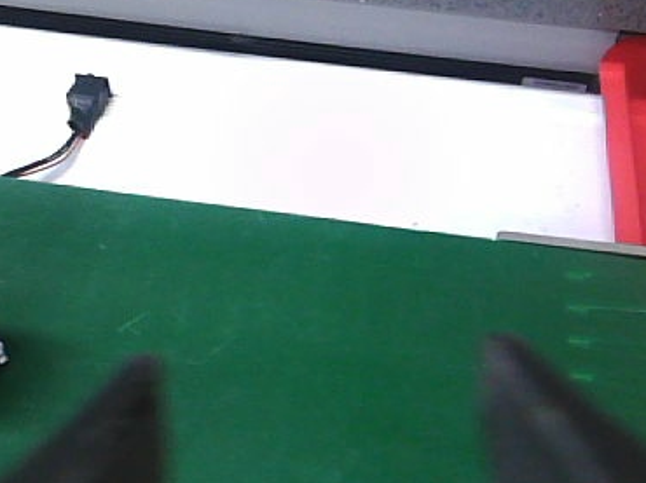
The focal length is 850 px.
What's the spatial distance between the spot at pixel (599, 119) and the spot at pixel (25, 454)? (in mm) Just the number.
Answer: 356
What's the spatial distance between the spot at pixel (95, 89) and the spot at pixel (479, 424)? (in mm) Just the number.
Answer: 300
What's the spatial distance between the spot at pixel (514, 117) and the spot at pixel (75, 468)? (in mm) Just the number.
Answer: 442
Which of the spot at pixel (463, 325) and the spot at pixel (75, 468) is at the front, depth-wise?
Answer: spot at pixel (75, 468)
